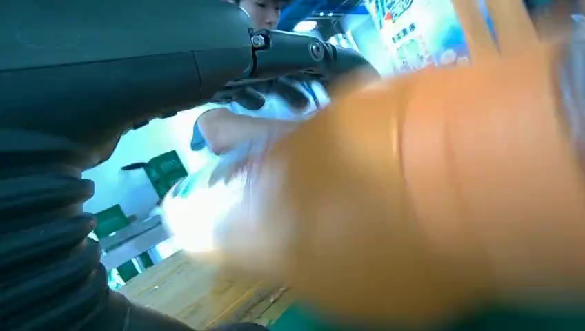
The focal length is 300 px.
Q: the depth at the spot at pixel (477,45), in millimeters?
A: ~238mm
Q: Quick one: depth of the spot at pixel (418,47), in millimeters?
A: ~259mm
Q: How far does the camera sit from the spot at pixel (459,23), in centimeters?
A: ~23.4cm
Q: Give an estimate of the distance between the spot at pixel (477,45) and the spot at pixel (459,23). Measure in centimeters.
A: ~2.3cm
